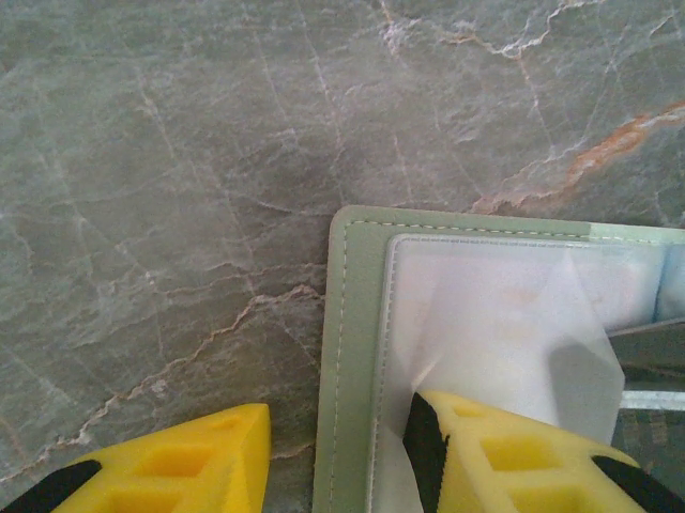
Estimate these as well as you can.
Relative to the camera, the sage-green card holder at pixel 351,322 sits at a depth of 4 in.
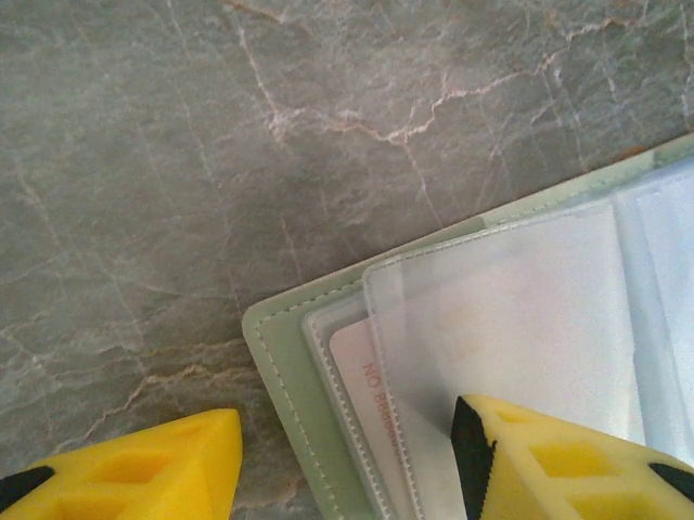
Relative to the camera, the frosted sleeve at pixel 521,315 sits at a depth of 4 in.
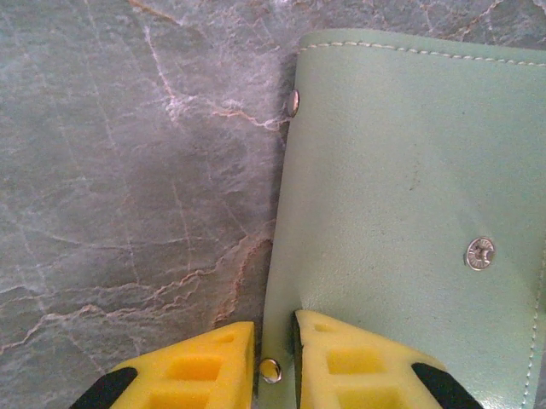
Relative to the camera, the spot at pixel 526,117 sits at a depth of 3 in.
